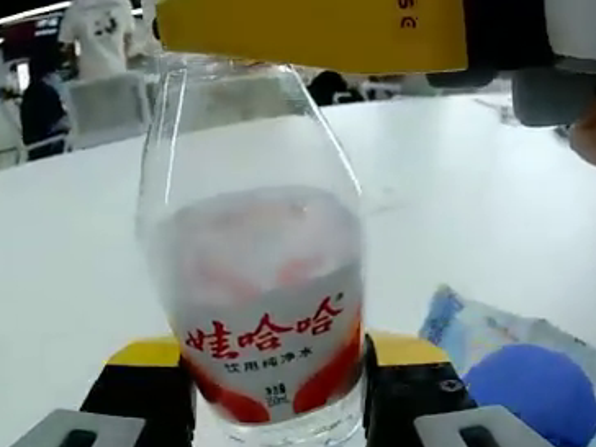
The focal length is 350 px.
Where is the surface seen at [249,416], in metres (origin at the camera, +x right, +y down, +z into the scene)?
(-0.013, 0.057, 0.090)

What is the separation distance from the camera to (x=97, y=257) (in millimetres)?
336

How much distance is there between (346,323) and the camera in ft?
0.284

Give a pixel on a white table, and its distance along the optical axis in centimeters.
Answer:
(4,308), 24.6 centimeters

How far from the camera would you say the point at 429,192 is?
1.550ft

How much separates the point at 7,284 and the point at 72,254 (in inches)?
3.57

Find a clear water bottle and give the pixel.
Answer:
(254, 284)

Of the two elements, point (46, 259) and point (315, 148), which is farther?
point (46, 259)

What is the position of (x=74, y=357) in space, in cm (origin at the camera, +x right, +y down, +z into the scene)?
(-16.9, 11.0, 21.5)

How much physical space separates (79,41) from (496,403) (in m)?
2.610

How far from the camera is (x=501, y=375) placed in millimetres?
185

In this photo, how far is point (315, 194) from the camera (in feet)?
0.248

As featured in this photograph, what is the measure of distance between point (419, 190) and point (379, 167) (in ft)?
0.340

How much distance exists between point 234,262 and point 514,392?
0.210 metres

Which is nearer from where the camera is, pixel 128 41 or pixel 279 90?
pixel 279 90

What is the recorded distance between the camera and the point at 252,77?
0.072 m

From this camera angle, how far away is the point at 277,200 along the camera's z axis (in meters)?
0.072

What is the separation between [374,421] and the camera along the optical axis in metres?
0.076

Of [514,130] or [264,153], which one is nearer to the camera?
[264,153]
